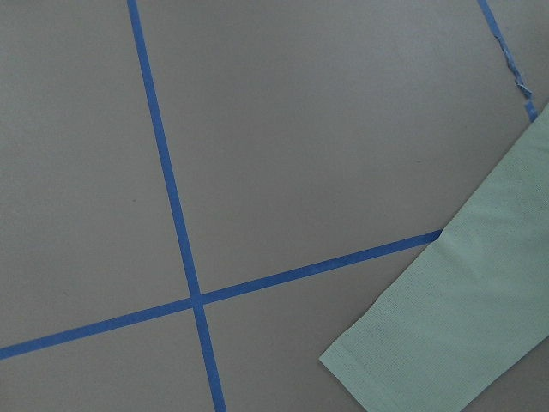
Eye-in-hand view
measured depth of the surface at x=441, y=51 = 45.4 cm.
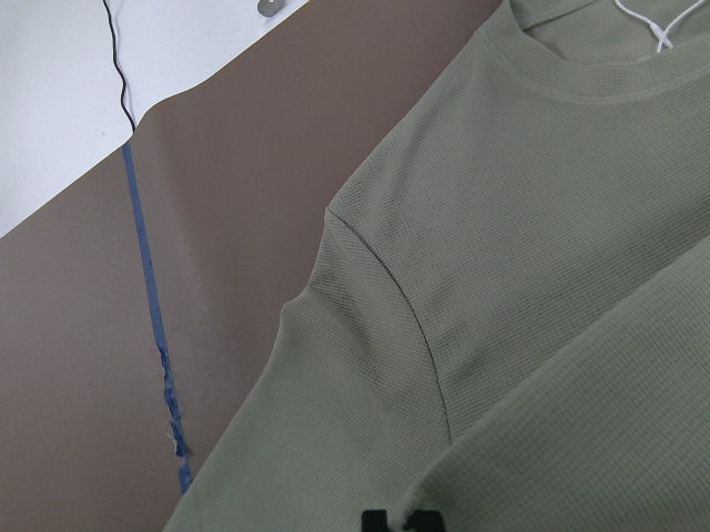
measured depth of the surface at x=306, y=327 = 32.7 cm.
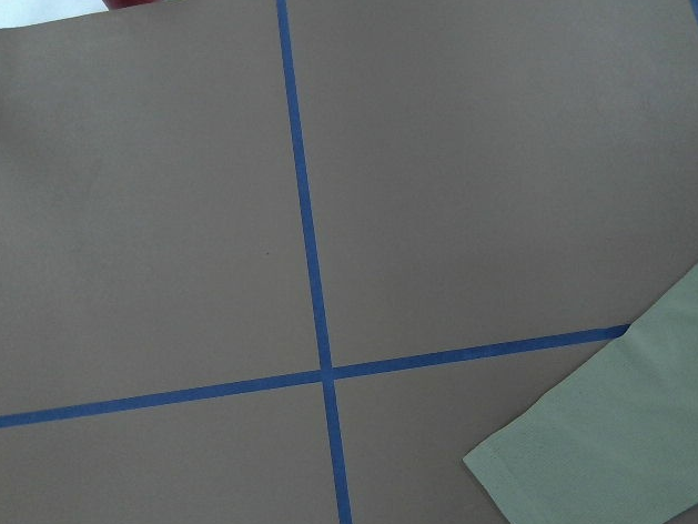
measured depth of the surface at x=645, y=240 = 43.4 cm.
